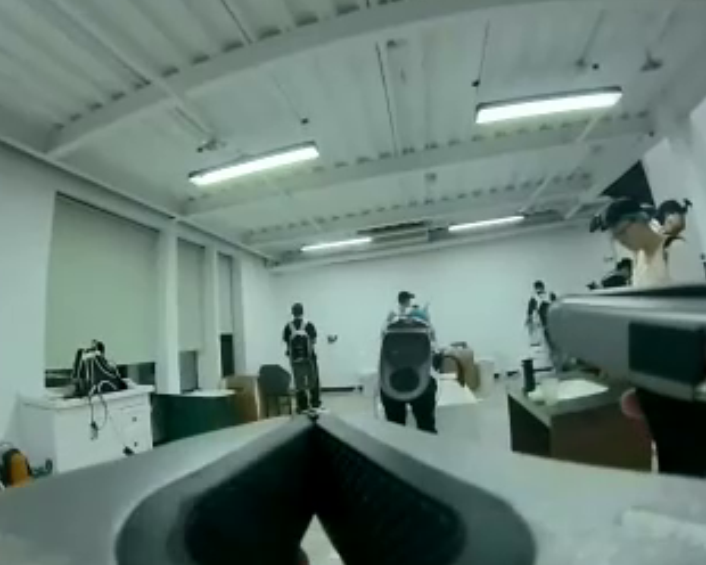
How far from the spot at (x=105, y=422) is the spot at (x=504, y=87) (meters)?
Looks like 4.007 meters.
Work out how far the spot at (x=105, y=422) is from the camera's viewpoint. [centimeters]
About 209.8 centimeters.
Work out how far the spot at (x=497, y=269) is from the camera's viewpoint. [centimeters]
Depth: 560.1 centimeters.
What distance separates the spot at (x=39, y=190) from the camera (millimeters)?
Its depth is about 2071 millimeters.
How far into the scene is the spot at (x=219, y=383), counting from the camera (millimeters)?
The depth is 4353 millimeters.
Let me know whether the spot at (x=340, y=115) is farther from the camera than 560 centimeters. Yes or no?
No
